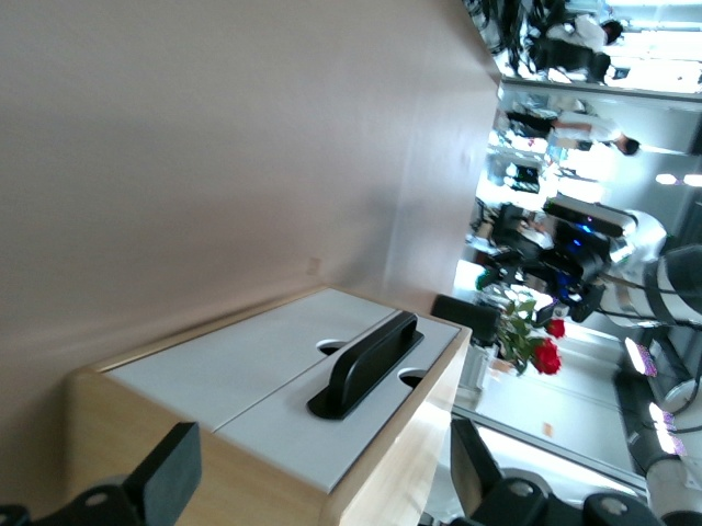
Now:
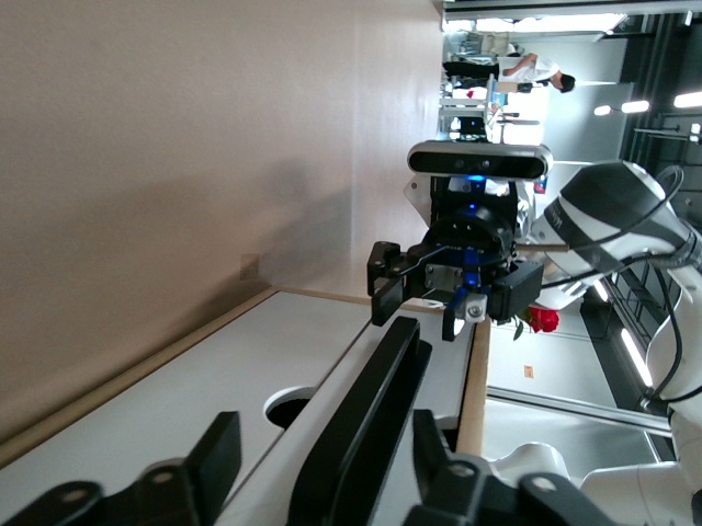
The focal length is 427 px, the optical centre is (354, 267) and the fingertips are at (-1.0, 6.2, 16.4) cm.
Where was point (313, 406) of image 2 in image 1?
[344, 348]
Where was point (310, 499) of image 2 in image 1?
[342, 372]
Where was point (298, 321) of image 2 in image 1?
[342, 307]
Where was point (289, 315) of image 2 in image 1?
[336, 302]
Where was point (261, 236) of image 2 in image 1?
[324, 246]
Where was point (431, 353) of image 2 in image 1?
[424, 341]
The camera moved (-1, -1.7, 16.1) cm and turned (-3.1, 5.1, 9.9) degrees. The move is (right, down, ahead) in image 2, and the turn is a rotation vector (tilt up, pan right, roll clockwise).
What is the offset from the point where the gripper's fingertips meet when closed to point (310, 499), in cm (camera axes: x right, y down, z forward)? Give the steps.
Same point in image 1: (342, 372)
Lens distortion: small
Without the rotation = (342, 372) rotated by (3.1, -5.1, -9.9) degrees = (320, 352)
Shift in y = 352 - 499 = -147 px
Pixels from centre = 352 - 267 = 85 px
Depth = (focal length * move down - pixels from centre * move ahead) / shift = (427 * (-1.7) - 85 * 16.1) / (-147) = (-725.9 - 1368.5) / (-147) = -2094.4 / (-147) = 14.2 cm
Right of the camera = (x - centre x) * depth / focal length = (310 - 354) * 14.2 / 427 = -1.5 cm
Down from the camera = (y - centre y) * depth / focal length = (499 - 267) * 14.2 / 427 = 7.7 cm
From the fingertips = (right, down, depth) - fingertips = (-1.5, 7.7, 14.2) - (-1.0, 6.2, 16.4) = (-0.5, 1.5, -2.2) cm
Is that point where the fingertips would close? maybe
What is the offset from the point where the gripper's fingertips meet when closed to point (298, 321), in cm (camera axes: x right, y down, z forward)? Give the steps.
Same point in image 1: (342, 307)
Lens distortion: small
Without the rotation = (342, 307) rotated by (3.1, -5.1, -9.9) degrees = (309, 289)
Shift in y = 289 - 321 = -32 px
Pixels from centre = 289 - 267 = 22 px
Depth = (focal length * move down - pixels from centre * move ahead) / shift = (427 * (-1.7) - 22 * 16.1) / (-32) = (-725.9 - 354.2) / (-32) = -1080.1 / (-32) = 33.8 cm
Right of the camera = (x - centre x) * depth / focal length = (298 - 354) * 33.8 / 427 = -4.4 cm
Down from the camera = (y - centre y) * depth / focal length = (321 - 267) * 33.8 / 427 = 4.3 cm
From the fingertips = (right, down, depth) - fingertips = (-4.4, 4.3, 33.8) - (-1.0, 6.2, 16.4) = (-3.4, -1.9, 17.4) cm
Is that point where the fingertips would close? no
